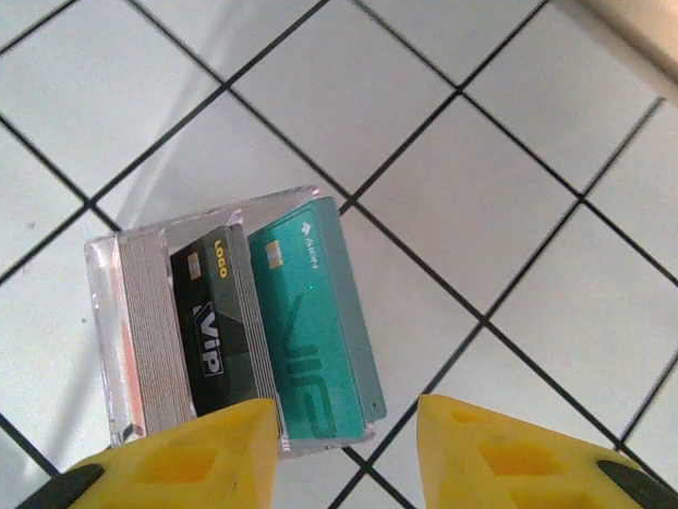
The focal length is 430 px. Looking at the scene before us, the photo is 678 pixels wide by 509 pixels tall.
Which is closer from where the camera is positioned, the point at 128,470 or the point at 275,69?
the point at 128,470

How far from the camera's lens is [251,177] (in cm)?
24.1

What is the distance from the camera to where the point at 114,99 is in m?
0.241

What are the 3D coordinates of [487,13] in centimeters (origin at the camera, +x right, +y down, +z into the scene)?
(9.7, -15.7, 28.1)

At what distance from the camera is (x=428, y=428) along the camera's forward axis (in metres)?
0.080

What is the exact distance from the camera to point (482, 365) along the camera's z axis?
234mm

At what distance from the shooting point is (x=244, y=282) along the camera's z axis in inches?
6.65

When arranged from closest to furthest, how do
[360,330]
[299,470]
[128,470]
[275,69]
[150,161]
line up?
[128,470], [360,330], [299,470], [150,161], [275,69]

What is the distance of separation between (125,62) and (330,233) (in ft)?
0.583

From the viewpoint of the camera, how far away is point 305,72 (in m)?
0.258

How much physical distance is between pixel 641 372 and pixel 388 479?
15.7 centimetres

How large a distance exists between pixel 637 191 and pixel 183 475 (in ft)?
0.981

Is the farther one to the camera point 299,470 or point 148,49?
point 148,49

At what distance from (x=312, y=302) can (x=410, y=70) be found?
0.575 ft

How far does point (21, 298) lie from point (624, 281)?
33.2 centimetres

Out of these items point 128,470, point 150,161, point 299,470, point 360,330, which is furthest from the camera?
point 150,161

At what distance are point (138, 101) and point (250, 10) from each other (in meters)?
0.088

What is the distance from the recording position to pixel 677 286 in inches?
10.12

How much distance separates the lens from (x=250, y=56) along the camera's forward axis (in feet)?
0.840

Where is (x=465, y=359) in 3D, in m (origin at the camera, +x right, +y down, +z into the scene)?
(0.069, 0.057, 0.234)

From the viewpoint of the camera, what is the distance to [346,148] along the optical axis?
9.87 inches

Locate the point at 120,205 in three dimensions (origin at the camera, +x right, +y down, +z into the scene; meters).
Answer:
(-0.117, -0.026, 0.229)

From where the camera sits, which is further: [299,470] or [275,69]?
[275,69]
